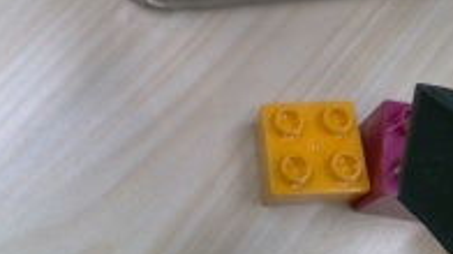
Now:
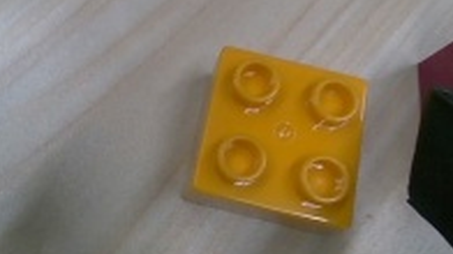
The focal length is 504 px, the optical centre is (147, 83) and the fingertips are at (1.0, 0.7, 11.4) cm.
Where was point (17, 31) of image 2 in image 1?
[88, 117]
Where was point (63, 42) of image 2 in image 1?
[118, 124]
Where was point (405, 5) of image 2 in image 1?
[348, 90]
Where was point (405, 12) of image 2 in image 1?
[348, 95]
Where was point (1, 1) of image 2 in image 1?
[77, 97]
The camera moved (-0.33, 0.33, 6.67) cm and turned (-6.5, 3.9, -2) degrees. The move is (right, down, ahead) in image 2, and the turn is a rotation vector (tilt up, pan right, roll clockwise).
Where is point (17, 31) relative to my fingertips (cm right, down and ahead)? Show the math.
Same point in image 1: (88, 117)
Lens distortion: small
Corrected for the turn = (88, 117) rotated by (6.5, -3.9, 2) degrees = (53, 57)
Shift in x = 53 - 17 = 36 px
Pixels from centre = 53 - 147 = -94 px
Depth = (focal length * move right - pixels from centre * move ahead) / shift = (504 * (-0.33) - (-94) * 6.67) / 36 = (-166.32 - (-626.98)) / 36 = 460.66 / 36 = 12.8 cm
Right of the camera = (x - centre x) * depth / focal length = (17 - 147) * 12.8 / 504 = -3.3 cm
Down from the camera = (y - centre y) * depth / focal length = (31 - 83) * 12.8 / 504 = -1.3 cm
Offset = (right, down, depth) - fingertips = (-3.3, -1.3, 12.8) - (1.0, 0.7, 11.4) = (-4.3, -2.0, 1.4) cm
If I closed now, would that point be between the fingertips? no
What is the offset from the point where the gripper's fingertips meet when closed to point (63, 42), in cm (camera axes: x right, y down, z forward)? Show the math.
Same point in image 1: (118, 124)
Lens distortion: small
Corrected for the turn = (118, 124) rotated by (6.5, -3.9, 2) degrees = (83, 65)
Shift in y = 65 - 42 = 23 px
Pixels from centre = 65 - 83 = -18 px
Depth = (focal length * move down - pixels from centre * move ahead) / shift = (504 * 0.33 - (-18) * 6.67) / 23 = (166.32 - (-120.06)) / 23 = 286.38 / 23 = 12.5 cm
Right of the camera = (x - centre x) * depth / focal length = (63 - 147) * 12.5 / 504 = -2.1 cm
Down from the camera = (y - centre y) * depth / focal length = (42 - 83) * 12.5 / 504 = -1.0 cm
Offset = (right, down, depth) - fingertips = (-2.1, -1.0, 12.5) - (1.0, 0.7, 11.4) = (-3.1, -1.7, 1.1) cm
If I closed now, would that point be between the fingertips? no
